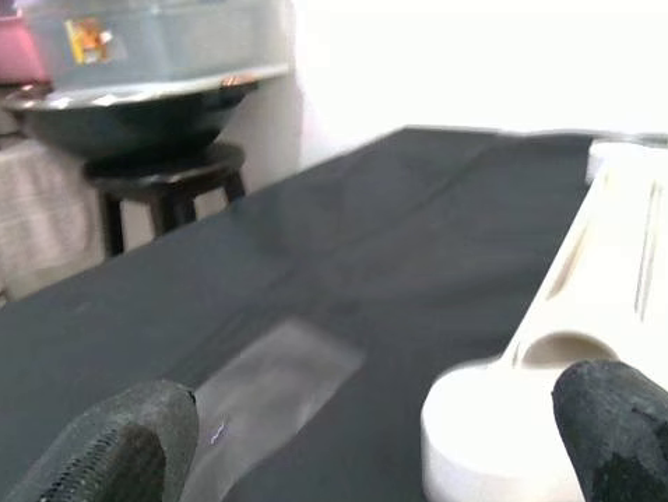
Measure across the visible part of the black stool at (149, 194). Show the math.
Real span ~ 24.0 cm
Edges: (100, 209), (241, 167)
Span in pixels = sqrt((241 - 100)**2 + (209 - 167)**2) = 147 px
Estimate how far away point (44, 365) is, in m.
0.31
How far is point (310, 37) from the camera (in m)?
0.89
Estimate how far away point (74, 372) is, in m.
0.30
